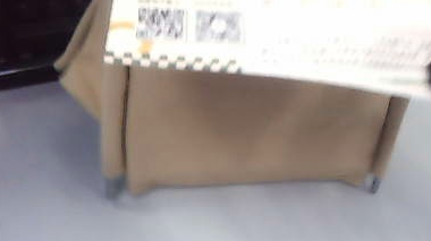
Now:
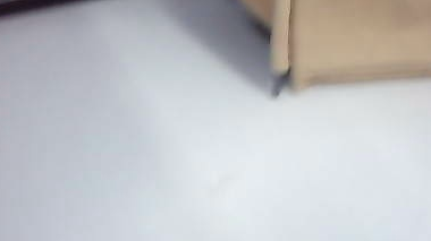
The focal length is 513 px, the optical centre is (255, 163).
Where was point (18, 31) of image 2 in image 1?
[23, 103]
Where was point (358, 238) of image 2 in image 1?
out of view
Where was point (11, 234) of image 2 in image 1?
out of view
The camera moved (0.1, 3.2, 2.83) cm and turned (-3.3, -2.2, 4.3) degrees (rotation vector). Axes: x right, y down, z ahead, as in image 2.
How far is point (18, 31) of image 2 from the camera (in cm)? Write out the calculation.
In image 1: (23, 103)
Lens distortion: small
Corrected for the turn = (23, 103) rotated by (3.3, 2.2, -4.3) degrees = (40, 91)
Disparity in y = 91 - 31 = 60 px
Pixels from centre = 91 - 163 = -72 px
Depth = (focal length * move down - pixels from centre * move ahead) / disparity = (513 * 3.2 - (-72) * 2.83) / 60 = (1641.6 - (-203.76)) / 60 = 1845.36 / 60 = 30.8 cm
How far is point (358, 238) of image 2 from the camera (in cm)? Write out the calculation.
In image 1: out of view, so can't triangulate
Depth: about 26.3 cm
